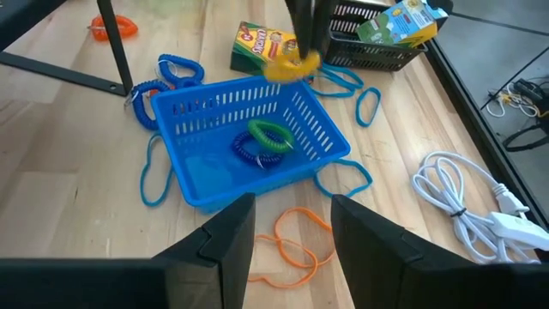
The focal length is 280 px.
Input: how far do I still have to push forward to be even with the blue coil near (244,154)
Reply in plain English.
Output: The forward distance from the fingertips along the tool axis to the blue coil near (244,154) is 6.7 inches.
Input: aim check on the blue coil near (244,154), tolerance 1.4 inches
Yes or no?
Output: No
Input: Please check if the fingers are aligned to the blue tray near (214,167) within 1.5 inches. Yes or no?
Output: No
Input: Would moving the gripper 2.5 inches in its pointing direction leave it still before the blue tray near (214,167)? Yes or no?
Output: Yes
